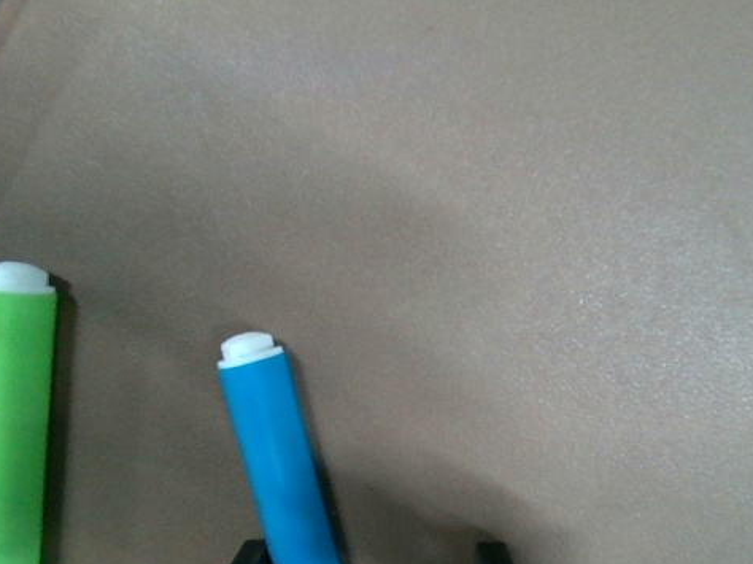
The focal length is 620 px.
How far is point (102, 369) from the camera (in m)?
0.15
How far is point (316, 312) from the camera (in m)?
0.14
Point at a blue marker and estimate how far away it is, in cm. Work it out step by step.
Position in the image: (258, 385)
Opposite edges: (267, 539), (328, 523)
Size in the image = √((328 - 267)² + (539 - 523)²) = 63 px
True size ≈ 1.4 cm
Distance = focal length · true size / size in the image = 620 · 1.4 / 63 = 13.8 cm
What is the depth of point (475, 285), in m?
0.14
